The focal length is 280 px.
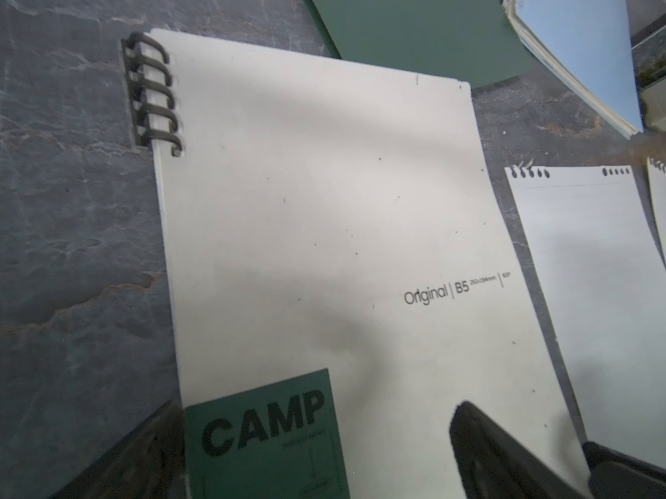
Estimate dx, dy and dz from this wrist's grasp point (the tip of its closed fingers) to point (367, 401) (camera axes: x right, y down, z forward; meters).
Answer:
(0.019, 0.010, 0.027)

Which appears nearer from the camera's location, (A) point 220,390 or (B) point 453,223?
(A) point 220,390

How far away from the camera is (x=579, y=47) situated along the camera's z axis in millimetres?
281

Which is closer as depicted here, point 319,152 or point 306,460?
point 306,460

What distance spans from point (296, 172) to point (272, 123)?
0.085ft

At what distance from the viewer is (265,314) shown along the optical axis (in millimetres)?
113

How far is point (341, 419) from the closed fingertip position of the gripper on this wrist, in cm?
2.6

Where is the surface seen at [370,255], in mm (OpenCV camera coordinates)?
(18, 3, 139)

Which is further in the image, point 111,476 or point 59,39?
point 59,39

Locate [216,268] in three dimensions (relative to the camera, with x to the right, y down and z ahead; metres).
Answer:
(-0.047, 0.007, 0.111)

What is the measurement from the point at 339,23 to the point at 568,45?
0.796 ft

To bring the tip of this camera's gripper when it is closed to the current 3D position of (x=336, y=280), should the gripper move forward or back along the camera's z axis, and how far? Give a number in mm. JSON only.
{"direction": "forward", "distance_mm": 34}

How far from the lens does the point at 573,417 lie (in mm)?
176

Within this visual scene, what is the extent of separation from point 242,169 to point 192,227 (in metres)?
0.032

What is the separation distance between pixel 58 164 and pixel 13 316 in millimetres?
51

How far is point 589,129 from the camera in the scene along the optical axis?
270mm

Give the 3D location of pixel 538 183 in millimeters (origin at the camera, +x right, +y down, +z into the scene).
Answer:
(152, -46, 216)

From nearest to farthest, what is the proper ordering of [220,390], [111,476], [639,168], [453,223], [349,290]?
[111,476]
[220,390]
[349,290]
[453,223]
[639,168]

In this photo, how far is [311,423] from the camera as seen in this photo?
0.109 meters

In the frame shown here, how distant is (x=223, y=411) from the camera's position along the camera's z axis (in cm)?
9.9

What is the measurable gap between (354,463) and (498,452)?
0.201 ft

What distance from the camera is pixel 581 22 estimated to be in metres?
0.295

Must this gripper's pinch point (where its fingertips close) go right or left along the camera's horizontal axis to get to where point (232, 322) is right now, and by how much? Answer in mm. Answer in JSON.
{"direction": "left", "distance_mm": 35}

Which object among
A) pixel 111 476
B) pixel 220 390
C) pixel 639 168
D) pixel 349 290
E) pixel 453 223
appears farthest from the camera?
pixel 639 168

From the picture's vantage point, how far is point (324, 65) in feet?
0.514

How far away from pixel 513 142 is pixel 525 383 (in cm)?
15.6

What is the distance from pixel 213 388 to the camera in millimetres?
99
